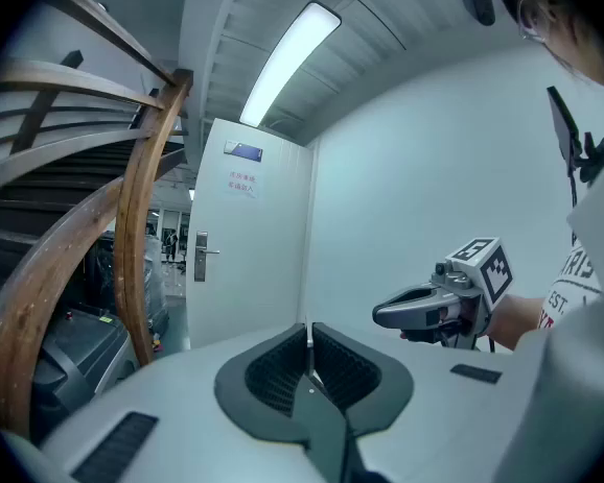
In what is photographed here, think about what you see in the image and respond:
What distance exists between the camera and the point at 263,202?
1.22 meters

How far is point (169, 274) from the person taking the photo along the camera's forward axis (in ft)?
11.21

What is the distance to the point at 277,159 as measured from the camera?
126.1 centimetres

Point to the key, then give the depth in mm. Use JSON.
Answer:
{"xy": [308, 349], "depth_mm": 96}

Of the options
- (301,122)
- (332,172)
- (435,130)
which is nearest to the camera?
(435,130)

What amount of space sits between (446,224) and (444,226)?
0.50 inches

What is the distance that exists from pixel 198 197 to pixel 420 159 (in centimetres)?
136.3

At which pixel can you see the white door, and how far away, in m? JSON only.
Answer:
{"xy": [250, 254], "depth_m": 1.168}

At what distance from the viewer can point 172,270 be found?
11.498 feet

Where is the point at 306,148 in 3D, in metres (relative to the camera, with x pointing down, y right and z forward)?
(-0.892, 0.040, 1.393)

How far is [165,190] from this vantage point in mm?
3381

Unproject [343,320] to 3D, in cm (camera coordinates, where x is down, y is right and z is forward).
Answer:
(52.7, 27.2, 95.2)

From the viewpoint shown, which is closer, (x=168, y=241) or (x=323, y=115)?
(x=323, y=115)

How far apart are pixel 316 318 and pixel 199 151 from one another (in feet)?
8.72

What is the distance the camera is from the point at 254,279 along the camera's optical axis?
1183mm

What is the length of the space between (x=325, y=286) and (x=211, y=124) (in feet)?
6.89

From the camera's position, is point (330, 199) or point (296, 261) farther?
point (296, 261)

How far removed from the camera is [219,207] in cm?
105.7

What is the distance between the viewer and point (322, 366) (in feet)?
0.29
